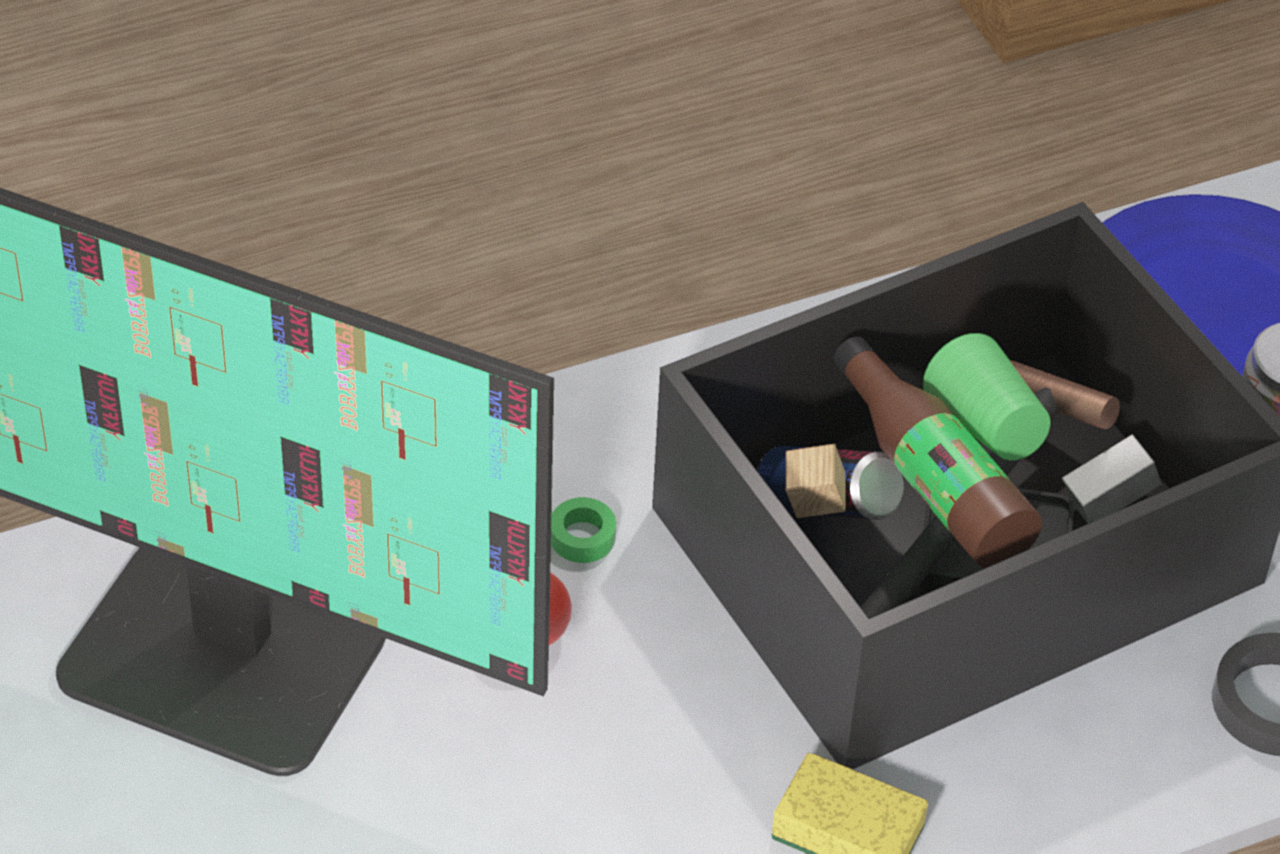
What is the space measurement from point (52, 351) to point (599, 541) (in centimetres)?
49.5

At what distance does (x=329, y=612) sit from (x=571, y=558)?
258 mm

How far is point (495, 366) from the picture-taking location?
210.6cm

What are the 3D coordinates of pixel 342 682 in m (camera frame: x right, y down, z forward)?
(-0.230, 0.198, 2.476)

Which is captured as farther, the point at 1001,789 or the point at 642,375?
the point at 642,375

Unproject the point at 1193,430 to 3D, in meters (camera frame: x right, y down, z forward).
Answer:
(0.446, 0.003, 2.576)

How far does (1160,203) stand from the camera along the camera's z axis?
2.849 metres

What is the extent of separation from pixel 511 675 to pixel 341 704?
0.592ft

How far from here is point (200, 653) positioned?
249.0 cm

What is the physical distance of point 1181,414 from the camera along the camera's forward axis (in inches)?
101.75

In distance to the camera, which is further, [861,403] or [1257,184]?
[1257,184]

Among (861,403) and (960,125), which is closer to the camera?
(861,403)

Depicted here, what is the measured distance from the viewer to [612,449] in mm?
2657

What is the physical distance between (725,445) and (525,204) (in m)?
1.545

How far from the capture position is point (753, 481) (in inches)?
95.08

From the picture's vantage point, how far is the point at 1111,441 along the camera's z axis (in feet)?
8.786

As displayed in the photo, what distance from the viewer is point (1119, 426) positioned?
268.3 centimetres
